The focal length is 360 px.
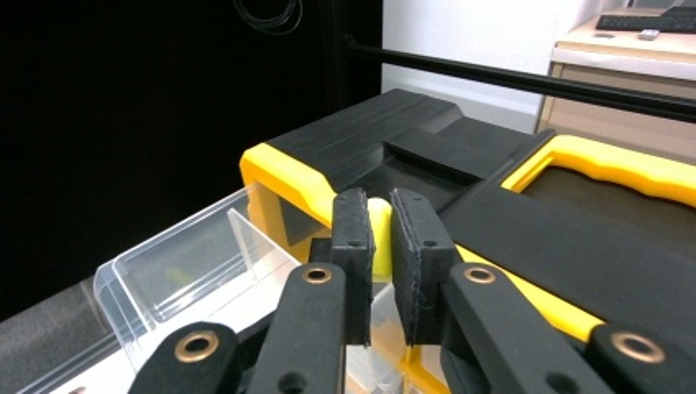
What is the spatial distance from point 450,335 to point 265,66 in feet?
4.801

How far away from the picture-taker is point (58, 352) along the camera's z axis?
3.937 feet

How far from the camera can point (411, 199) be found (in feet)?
0.342

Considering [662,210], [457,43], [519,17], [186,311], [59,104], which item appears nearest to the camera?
[662,210]

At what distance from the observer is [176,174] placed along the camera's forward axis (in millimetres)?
1366

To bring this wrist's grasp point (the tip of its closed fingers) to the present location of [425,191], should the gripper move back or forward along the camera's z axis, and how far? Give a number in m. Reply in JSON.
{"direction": "forward", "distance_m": 0.078}

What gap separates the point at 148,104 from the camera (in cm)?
117.2

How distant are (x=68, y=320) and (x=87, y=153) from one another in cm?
64.7

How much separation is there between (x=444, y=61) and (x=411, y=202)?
3.707 ft

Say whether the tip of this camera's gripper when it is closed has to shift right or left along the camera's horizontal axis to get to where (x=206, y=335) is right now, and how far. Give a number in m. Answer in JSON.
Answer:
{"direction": "left", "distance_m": 0.032}

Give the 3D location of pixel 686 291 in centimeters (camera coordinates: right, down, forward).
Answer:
(11.5, 3.2, 12.1)

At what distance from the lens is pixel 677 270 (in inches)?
5.05

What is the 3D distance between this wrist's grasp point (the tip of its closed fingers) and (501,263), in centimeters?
5.7

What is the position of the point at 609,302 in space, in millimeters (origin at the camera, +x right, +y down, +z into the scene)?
(88, 36, 118)

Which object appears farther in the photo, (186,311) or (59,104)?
(59,104)

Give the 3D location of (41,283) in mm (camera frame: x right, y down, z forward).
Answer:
(-1055, 299, 1224)

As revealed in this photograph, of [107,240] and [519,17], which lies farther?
[107,240]

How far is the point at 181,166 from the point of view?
136.2 cm

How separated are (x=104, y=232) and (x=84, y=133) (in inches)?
15.07

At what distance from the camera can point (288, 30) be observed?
4.544ft

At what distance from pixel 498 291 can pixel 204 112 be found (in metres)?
1.411

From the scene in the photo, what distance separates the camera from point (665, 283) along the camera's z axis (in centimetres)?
12.4

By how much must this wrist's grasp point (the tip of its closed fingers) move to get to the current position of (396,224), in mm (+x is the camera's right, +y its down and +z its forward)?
(4, 1, -18)

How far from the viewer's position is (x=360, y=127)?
0.242 metres

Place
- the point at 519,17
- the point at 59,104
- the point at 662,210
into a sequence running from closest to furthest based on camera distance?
1. the point at 662,210
2. the point at 59,104
3. the point at 519,17

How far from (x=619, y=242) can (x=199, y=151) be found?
4.705 feet

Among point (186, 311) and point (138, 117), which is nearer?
point (186, 311)
